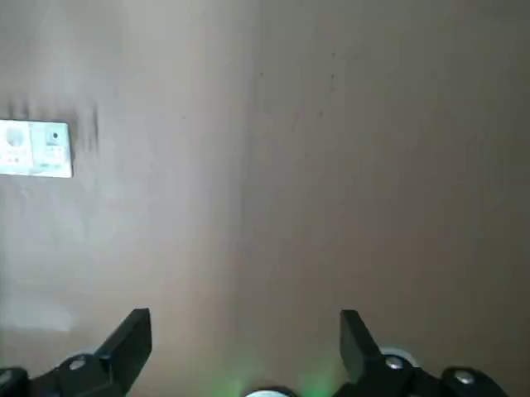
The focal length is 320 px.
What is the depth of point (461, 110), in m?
0.530
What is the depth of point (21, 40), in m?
0.552
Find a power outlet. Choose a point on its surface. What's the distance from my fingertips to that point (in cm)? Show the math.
Where the fingertips would meet: pixel (248, 312), depth ~ 15.6 cm
Power outlet: pixel (36, 149), depth ~ 58.0 cm
Forward = object depth - fingertip depth = 58.0 - 15.6 = 42.4 cm
Right of the fingertips ~ -41.1 cm
Down from the fingertips ~ -14.7 cm
Total distance = sqrt(forward**2 + right**2 + down**2) = sqrt(42.4**2 + (-41.1)**2 + (-14.7)**2) = 60.9 cm
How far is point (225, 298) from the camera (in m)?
0.636
